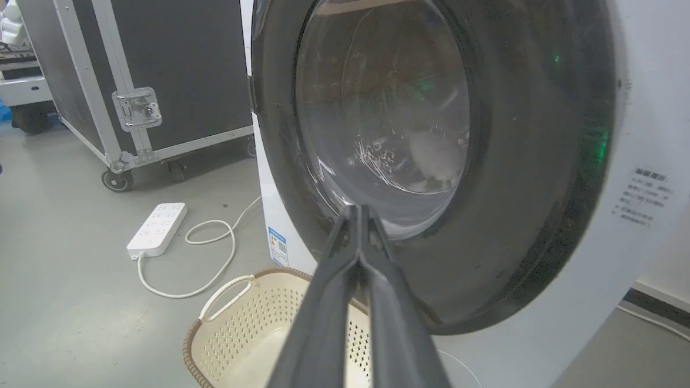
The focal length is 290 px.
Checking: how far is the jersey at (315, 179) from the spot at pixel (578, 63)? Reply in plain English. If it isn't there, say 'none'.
none
Where in the image can you see the door? If it isn't there, say 'none'.
(389, 123)
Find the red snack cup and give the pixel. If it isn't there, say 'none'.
none
Point to a black wheeled flight case. If it isn't there, say 'none'.
(155, 64)
